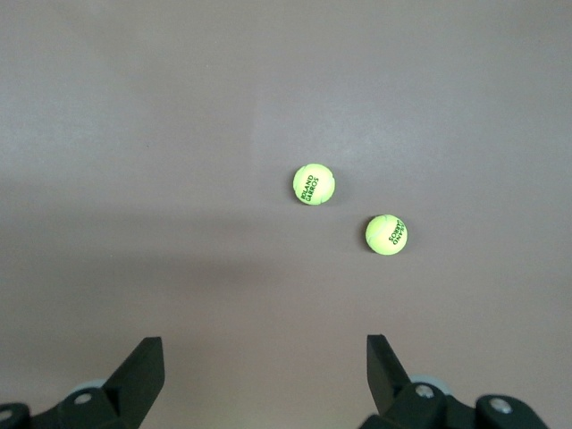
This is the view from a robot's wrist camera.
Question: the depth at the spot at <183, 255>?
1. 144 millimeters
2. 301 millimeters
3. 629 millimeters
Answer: 3

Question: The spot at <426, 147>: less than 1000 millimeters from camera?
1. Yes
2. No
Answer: 1

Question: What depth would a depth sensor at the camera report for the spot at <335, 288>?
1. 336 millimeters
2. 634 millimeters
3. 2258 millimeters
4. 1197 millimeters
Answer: 2

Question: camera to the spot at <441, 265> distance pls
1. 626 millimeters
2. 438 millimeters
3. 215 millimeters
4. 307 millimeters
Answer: 1

